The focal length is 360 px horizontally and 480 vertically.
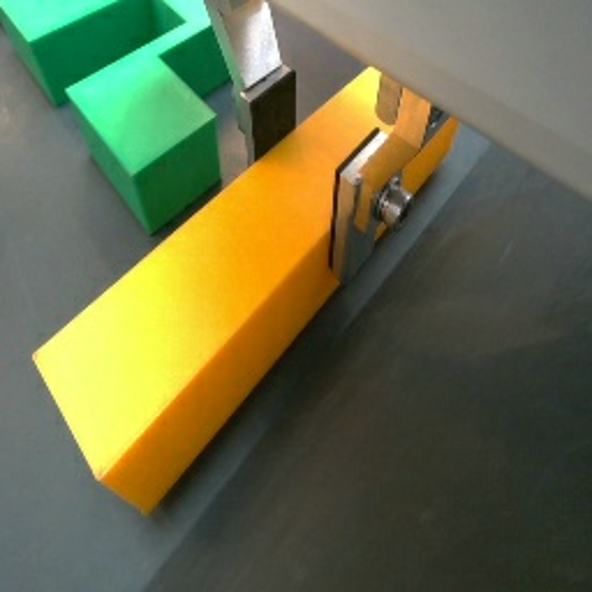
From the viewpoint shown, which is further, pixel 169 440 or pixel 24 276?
pixel 24 276

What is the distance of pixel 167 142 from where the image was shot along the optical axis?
159mm

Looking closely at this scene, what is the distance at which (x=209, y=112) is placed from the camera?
169 millimetres

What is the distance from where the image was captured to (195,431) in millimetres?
110

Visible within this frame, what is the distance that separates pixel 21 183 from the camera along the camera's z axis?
0.610 feet

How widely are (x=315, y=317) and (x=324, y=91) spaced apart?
0.126m

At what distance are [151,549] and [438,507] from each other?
0.315ft

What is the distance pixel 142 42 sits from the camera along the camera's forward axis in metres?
0.229

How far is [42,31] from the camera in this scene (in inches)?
7.53

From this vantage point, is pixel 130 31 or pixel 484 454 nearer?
pixel 484 454

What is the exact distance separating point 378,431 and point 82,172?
0.594 feet

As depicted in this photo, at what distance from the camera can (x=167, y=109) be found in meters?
0.168

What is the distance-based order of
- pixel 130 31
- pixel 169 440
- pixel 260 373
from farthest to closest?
1. pixel 130 31
2. pixel 260 373
3. pixel 169 440

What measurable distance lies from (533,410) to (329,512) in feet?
0.160

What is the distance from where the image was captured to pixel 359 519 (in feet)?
0.269

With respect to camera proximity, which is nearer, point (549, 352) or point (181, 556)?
point (549, 352)

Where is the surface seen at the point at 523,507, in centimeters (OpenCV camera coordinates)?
(4.2, 2.9, 6.5)

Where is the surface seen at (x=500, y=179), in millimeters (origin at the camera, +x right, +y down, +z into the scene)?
(96, -40, 163)

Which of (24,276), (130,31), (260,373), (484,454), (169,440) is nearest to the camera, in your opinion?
(484,454)

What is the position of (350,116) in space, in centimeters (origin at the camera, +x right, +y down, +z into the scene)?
(2.4, -5.4, 14.4)

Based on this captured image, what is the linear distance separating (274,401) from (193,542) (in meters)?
0.048

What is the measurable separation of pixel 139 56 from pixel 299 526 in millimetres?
184

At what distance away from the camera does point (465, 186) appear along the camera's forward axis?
0.589 ft
